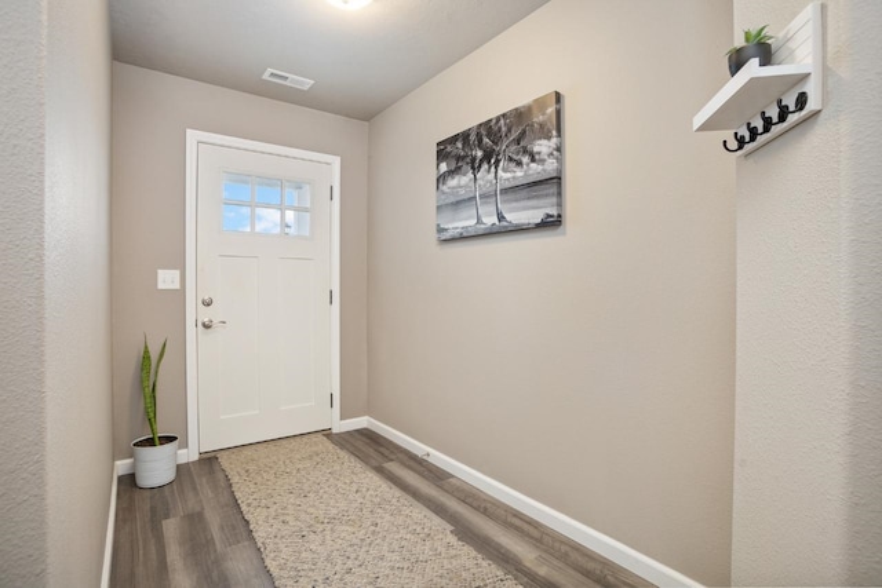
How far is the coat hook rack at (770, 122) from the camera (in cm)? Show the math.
Opposite edges: (723, 148), (807, 93)
True size ≈ 22.5 cm
Apparent size = √((807 - 723)² + (148 - 93)²) = 100 px
Focal length ≈ 440 px
Depth = focal length × true size / apparent size = 440 × 22.5 / 100 = 99.0 cm
